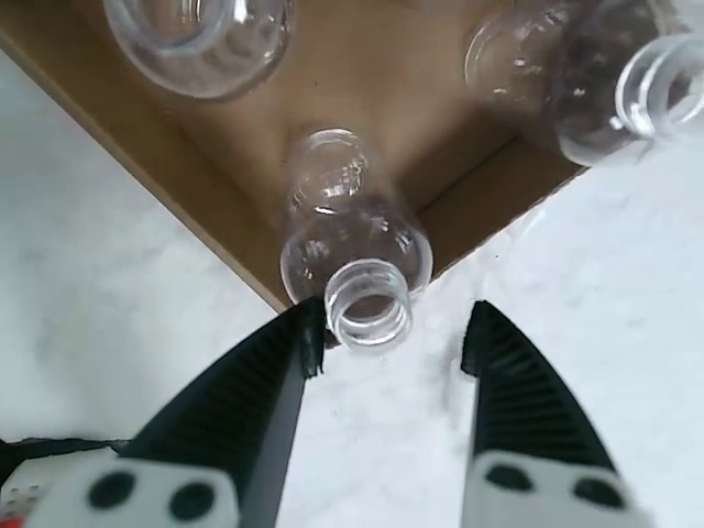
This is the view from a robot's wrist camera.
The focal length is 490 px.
What is the true 3D distance from the spot at (327,416) to the spot at (504,36)?
[A] 199 millimeters
[B] 135 millimeters
=> A
What is the true 3D distance from the spot at (119,237) to the spot at (264,197)?
[A] 33 millimeters
[B] 72 millimeters
=> B
What is the true 3D distance from the spot at (231,315) to the spot at (415,421)?
[A] 112 millimeters
[B] 188 millimeters
=> A
the depth at the spot at (231,315)?
[A] 246 millimeters
[B] 113 millimeters
=> A
Work out how far the spot at (504,36) is from the camera's viewpoint.
[A] 56 millimeters
[B] 196 millimeters
[C] 105 millimeters
=> B
Which is closest to the camera between the spot at (264,197) and the spot at (327,416)?
[A] the spot at (327,416)
[B] the spot at (264,197)
=> B
is the spot at (415,421) nearer to camera compared to the spot at (119,237)
[A] No
[B] Yes
=> A
